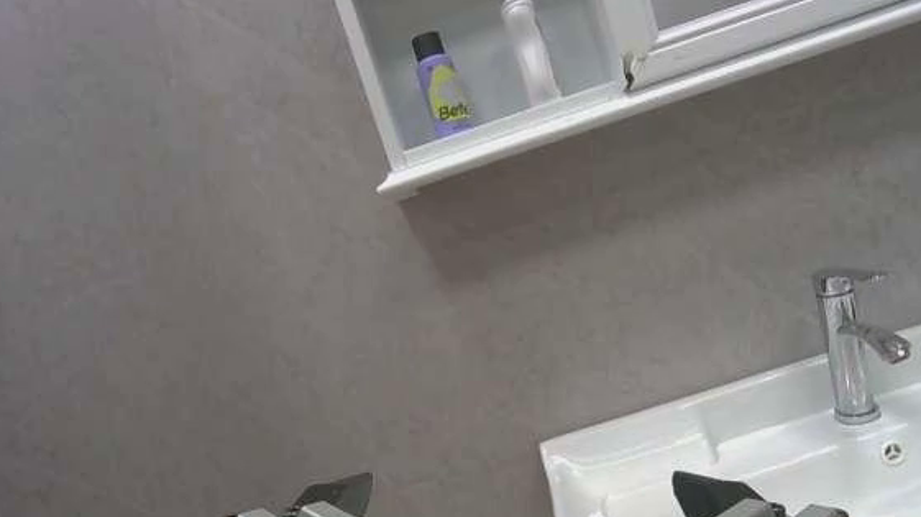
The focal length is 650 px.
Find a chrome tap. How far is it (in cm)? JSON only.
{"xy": [846, 335], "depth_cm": 56.8}
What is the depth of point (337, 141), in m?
0.596
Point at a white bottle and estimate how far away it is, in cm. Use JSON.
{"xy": [517, 9], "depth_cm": 52.2}
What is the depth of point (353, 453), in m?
0.642
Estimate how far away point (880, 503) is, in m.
0.543
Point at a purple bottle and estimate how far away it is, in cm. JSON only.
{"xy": [439, 77], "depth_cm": 53.5}
